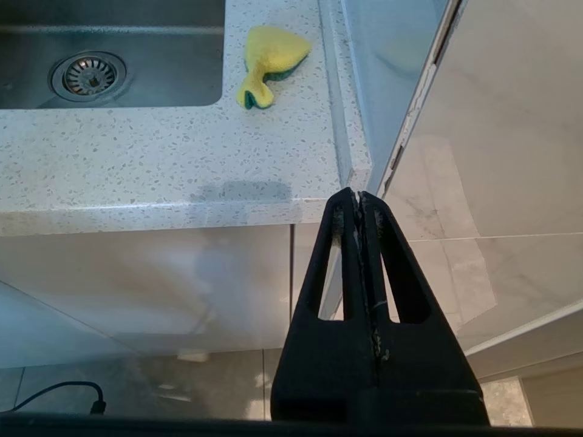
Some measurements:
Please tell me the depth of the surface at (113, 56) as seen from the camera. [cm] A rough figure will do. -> 68 centimeters
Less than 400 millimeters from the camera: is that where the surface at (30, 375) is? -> no
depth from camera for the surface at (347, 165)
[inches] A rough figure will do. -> 11 inches
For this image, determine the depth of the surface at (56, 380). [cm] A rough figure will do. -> 96 centimeters
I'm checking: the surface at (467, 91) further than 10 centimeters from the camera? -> yes
